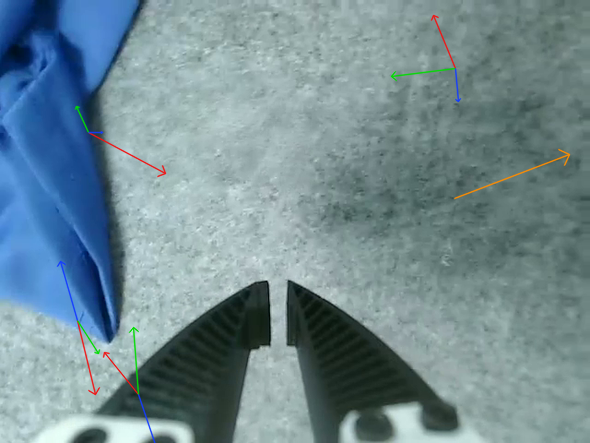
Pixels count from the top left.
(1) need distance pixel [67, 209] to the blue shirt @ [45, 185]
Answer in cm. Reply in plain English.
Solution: approx 1.1 cm
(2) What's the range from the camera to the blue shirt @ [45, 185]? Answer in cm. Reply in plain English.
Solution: Roughly 14.9 cm.
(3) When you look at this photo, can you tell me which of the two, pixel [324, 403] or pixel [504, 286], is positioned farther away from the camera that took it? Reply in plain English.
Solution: Farther: pixel [504, 286]
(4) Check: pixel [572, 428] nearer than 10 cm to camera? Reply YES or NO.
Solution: NO.
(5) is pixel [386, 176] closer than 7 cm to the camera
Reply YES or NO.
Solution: NO.
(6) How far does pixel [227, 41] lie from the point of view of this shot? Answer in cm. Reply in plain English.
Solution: Depth: 14.7 cm.
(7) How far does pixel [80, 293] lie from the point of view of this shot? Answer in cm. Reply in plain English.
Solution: Its depth is about 16.3 cm.
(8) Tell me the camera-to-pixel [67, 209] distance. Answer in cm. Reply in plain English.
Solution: Roughly 15.4 cm from the viewpoint.
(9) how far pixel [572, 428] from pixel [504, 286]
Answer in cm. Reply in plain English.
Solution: That's roughly 5.8 cm.
